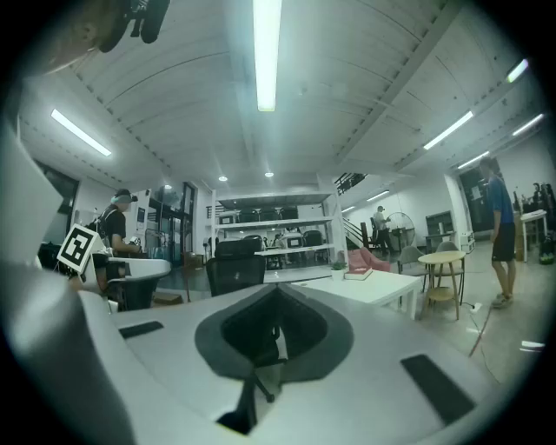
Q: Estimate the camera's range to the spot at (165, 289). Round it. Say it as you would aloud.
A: Two hundred twenty-eight centimetres.
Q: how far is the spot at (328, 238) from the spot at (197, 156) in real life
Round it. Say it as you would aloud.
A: Three hundred two centimetres.
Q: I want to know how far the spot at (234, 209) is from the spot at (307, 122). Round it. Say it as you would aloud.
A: One hundred ninety-seven centimetres.
